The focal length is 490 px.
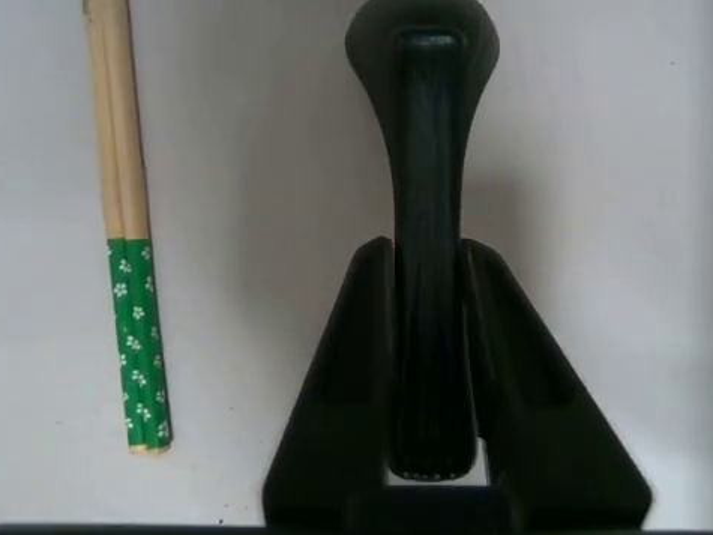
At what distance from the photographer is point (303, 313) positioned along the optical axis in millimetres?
182

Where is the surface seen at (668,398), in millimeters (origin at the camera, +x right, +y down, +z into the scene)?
(116, 49, 175)

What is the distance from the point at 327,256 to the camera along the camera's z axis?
17.5cm

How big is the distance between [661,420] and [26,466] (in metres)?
0.238

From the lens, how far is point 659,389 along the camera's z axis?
0.175 meters

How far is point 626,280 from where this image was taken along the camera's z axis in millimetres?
171

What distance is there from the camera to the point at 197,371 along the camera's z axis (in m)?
0.185

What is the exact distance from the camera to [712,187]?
16.3 cm

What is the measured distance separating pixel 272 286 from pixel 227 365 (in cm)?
3.5

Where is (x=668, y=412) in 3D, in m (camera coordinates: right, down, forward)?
(0.117, 0.054, 0.175)

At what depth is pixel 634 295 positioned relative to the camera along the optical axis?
0.563 feet

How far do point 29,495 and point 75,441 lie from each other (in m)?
0.031

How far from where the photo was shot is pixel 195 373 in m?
0.185

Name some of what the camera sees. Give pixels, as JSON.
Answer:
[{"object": "chopsticks", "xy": [132, 224]}, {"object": "spoon", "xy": [427, 164]}]
